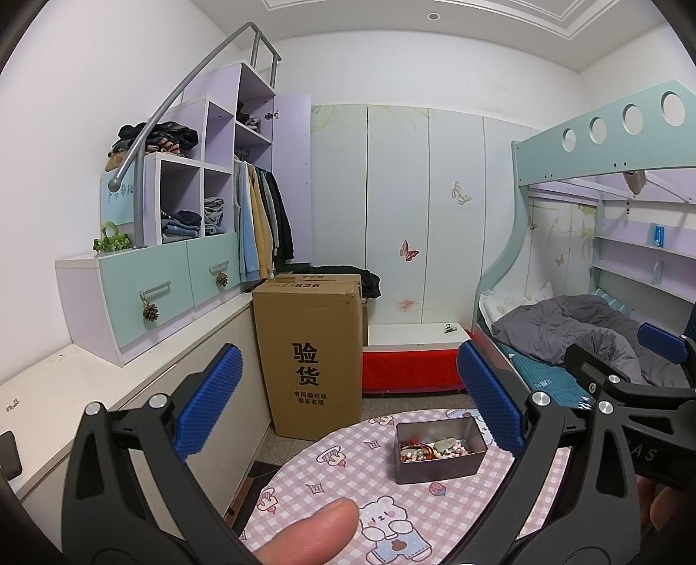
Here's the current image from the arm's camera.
Would you say the spot at (x=262, y=414) or the spot at (x=450, y=62) is farther from the camera? spot at (x=450, y=62)
please estimate depth for the spot at (x=253, y=114)
Use feet. Number only. 4.9
What depth does the camera see the spot at (x=253, y=140) at in feet? Number only. 4.6
Find out if the spot at (x=318, y=147) is farther than 3ft from the camera Yep
Given the spot at (x=140, y=211) and the spot at (x=519, y=164), return the one farther from the camera. spot at (x=519, y=164)
Estimate the distance that separates the spot at (x=140, y=211) and the spot at (x=318, y=147). Use feet. Number only. 4.1
What's the 3D distance the spot at (x=519, y=164) to the spot at (x=450, y=62) in feet? Number only. 2.9
Checking: how far is the spot at (x=253, y=114) from the spot at (x=253, y=140) in feet? Number only. 0.9
